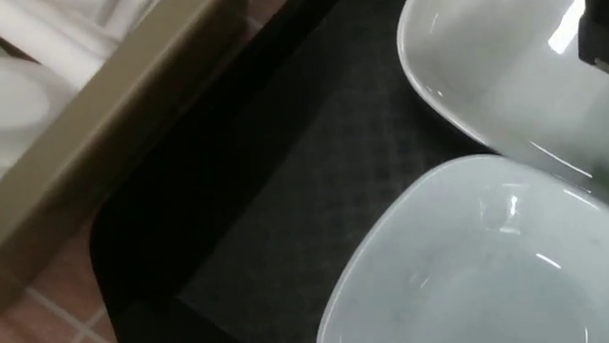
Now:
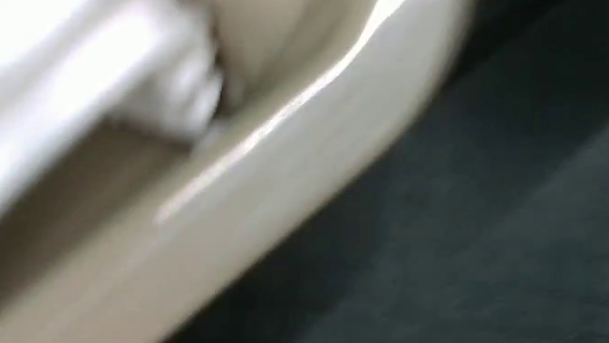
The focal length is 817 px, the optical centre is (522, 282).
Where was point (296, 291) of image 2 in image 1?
[310, 95]
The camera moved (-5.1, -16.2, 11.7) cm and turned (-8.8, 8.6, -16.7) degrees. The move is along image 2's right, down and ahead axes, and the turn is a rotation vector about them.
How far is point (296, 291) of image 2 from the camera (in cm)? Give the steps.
In image 1: (310, 95)
Lens distortion: small
Corrected for the turn = (310, 95) rotated by (8.8, -8.6, 16.7) degrees = (249, -133)
Parallax in y = -133 - 291 = -424 px
Pixels from centre = -133 - 282 = -415 px
Depth = (focal length * move down - pixels from centre * move ahead) / parallax = (817 * (-16.2) - (-415) * 11.7) / (-424) = (-13235.4 - (-4855.5)) / (-424) = -8379.9 / (-424) = 19.8 cm
